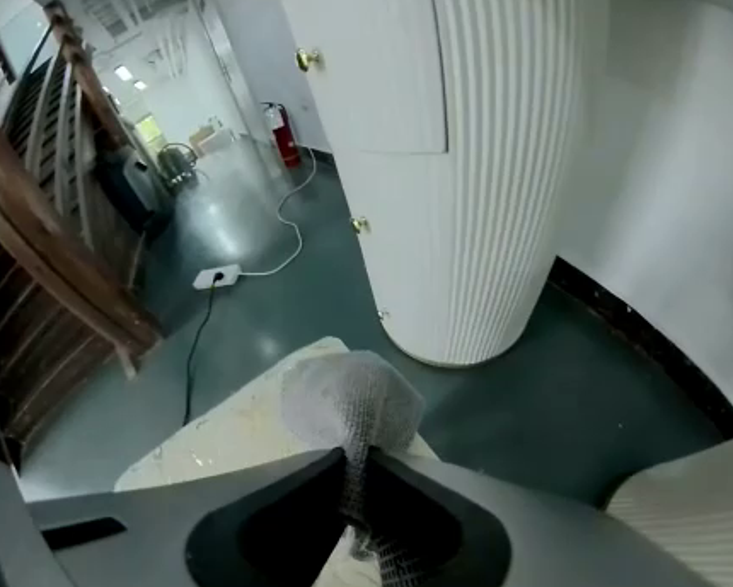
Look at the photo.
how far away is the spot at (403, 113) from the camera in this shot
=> 22.0 centimeters.
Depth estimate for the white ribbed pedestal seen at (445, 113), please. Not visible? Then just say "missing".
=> 20.5 centimeters.
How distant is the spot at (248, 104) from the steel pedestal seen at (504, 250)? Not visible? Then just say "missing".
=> missing
